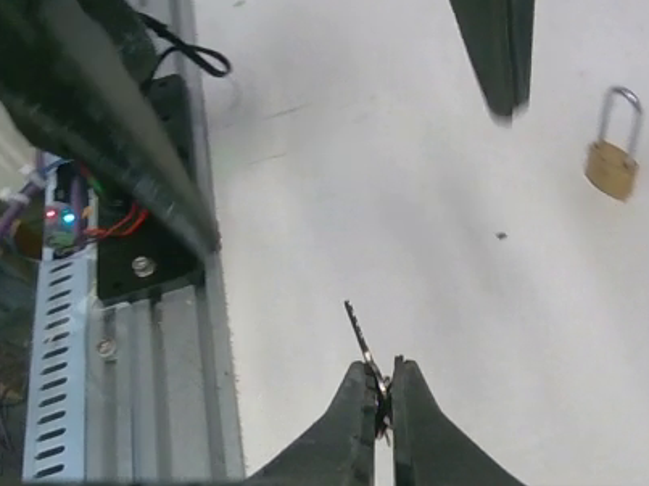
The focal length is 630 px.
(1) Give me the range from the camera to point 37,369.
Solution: 39.8 centimeters
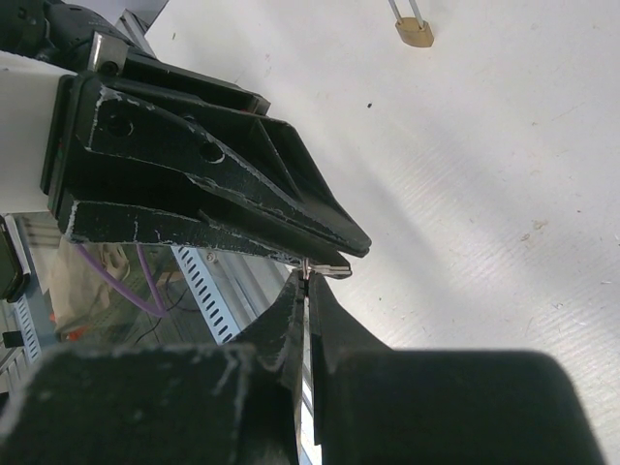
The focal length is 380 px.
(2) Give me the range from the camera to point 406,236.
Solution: 33.9 centimeters
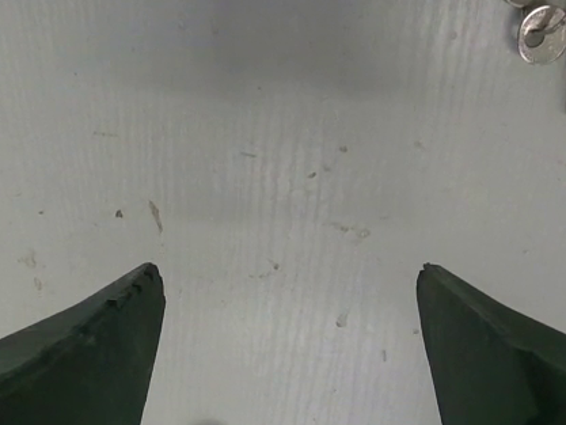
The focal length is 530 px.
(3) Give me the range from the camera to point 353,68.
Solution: 19.6 centimeters
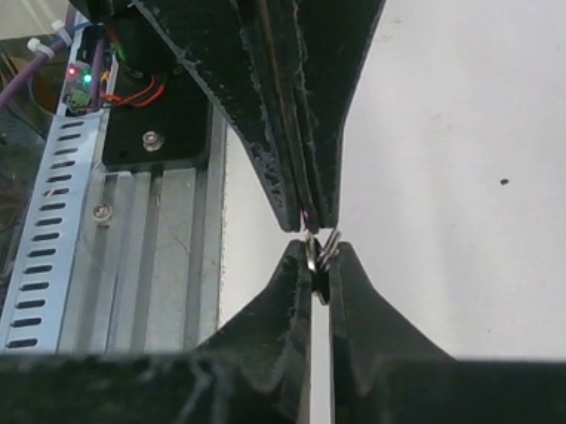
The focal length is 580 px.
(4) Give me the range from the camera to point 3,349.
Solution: 33.6 centimeters
